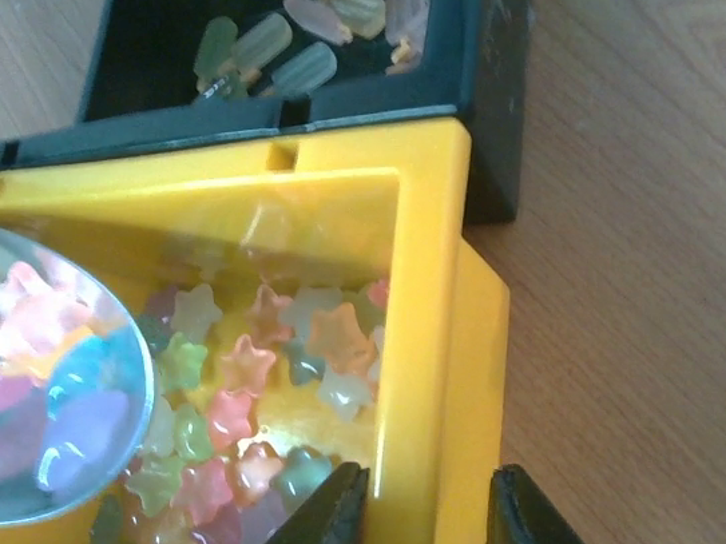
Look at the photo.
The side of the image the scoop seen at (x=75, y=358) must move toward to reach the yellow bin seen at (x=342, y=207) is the right.
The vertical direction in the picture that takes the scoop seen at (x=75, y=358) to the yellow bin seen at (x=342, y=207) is up.
